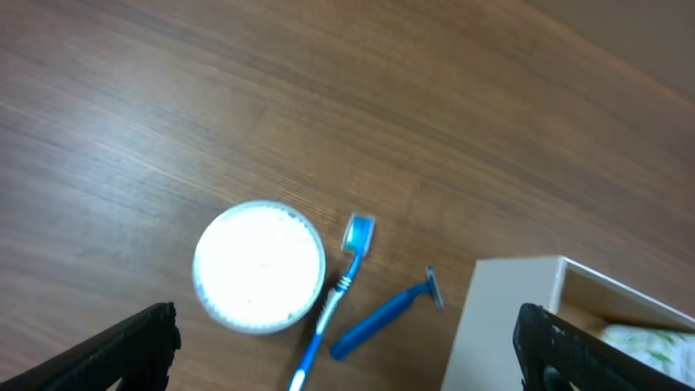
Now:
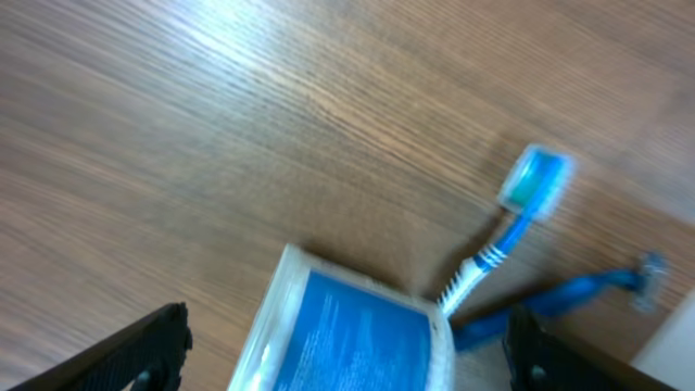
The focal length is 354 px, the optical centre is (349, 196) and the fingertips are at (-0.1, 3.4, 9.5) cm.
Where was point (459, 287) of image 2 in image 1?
[327, 309]
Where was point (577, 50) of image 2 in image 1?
[365, 165]
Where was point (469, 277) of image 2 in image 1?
[332, 300]
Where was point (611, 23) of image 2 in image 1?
[378, 152]
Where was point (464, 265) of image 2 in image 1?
[329, 293]
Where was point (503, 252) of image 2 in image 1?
[350, 280]
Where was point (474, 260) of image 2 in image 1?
[334, 288]
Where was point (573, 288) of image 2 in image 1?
[398, 300]
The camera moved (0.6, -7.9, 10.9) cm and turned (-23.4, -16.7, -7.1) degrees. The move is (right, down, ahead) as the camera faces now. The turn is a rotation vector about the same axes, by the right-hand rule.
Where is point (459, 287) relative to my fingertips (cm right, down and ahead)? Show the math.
Same point in image 1: (327, 309)
Lens distortion: small
Corrected for the turn = (327, 309) rotated by (23.4, 16.7, 7.1) degrees = (427, 164)
Shift in y = 164 − 287 = -123 px
Pixels from centre = 164 − 196 = -32 px
Depth = (focal length × move down − pixels from centre × move ahead) ÷ shift = (354 × (-7.9) − (-32) × 10.9) ÷ (-123) = (-2796.6 − (-348.8)) ÷ (-123) = -2447.8 ÷ (-123) = 19.9 cm
Right of the camera = (x − centre x) × depth ÷ focal length = (459 − 349) × 19.9 ÷ 354 = 6.2 cm
Down from the camera = (y − centre y) × depth ÷ focal length = (287 − 196) × 19.9 ÷ 354 = 5.1 cm
From the fingertips = (right, down, depth) − fingertips = (6.2, 5.1, 19.9) − (-0.1, 3.4, 9.5) = (6.3, 1.7, 10.4) cm
If I closed now, would that point be between the fingertips? no
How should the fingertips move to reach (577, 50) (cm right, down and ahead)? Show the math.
Same point in image 1: (365, 165)
Lens distortion: small
Corrected for the turn = (365, 165) rotated by (23.4, 16.7, 7.1) degrees = (499, 6)
Shift in x = 499 − 577 = -78 px
Pixels from centre = 499 − 349 = 150 px
Depth = (focal length × move right − pixels from centre × move ahead) ÷ shift = (354 × 0.6 − 150 × 10.9) ÷ (-78) = (212.4 − 1635) ÷ (-78) = -1422.6 ÷ (-78) = 18.2 cm
Right of the camera ≈ 11.9 cm
Down from the camera ≈ -7.7 cm
From the fingertips = (right, down, depth) − fingertips = (11.9, -7.7, 18.2) − (-0.1, 3.4, 9.5) = (12.0, -11.1, 8.7) cm
If I closed now, would that point be between the fingertips? no
